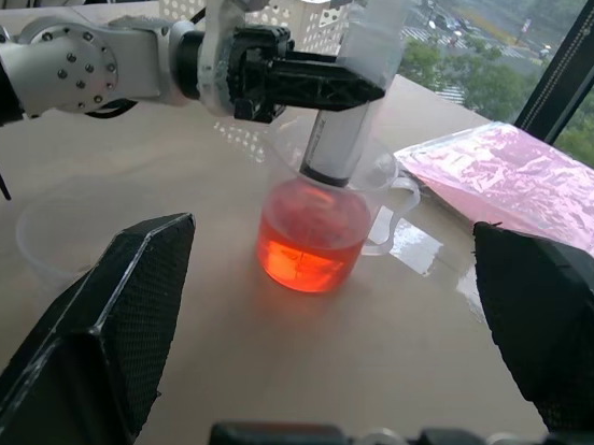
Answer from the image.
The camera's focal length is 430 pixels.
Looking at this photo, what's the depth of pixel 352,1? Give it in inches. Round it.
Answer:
About 20 inches.
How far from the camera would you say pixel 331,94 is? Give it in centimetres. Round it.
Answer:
Looks like 25 centimetres.
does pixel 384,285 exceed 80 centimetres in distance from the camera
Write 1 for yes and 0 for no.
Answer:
0
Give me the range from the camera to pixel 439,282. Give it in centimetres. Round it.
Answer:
34 centimetres from the camera.
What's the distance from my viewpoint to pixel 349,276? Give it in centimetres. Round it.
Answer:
32 centimetres or so.
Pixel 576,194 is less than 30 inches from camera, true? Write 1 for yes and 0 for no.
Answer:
1
